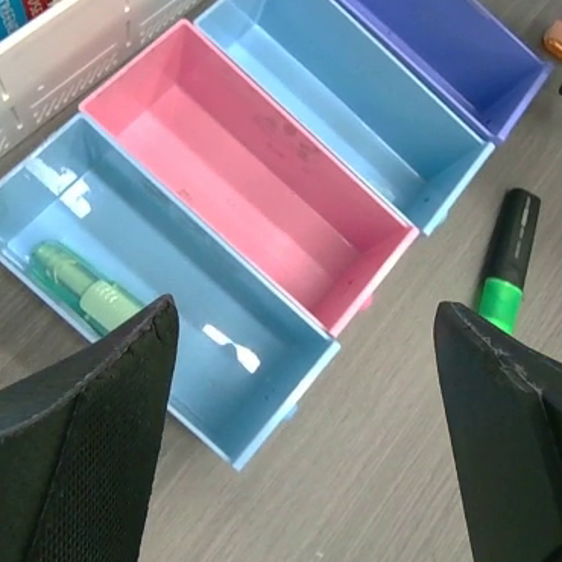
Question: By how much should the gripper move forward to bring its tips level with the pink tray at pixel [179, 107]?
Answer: 21.6 centimeters

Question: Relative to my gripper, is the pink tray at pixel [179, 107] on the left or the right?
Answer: left

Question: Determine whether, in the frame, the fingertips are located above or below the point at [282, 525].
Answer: above

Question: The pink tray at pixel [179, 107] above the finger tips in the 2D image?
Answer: yes

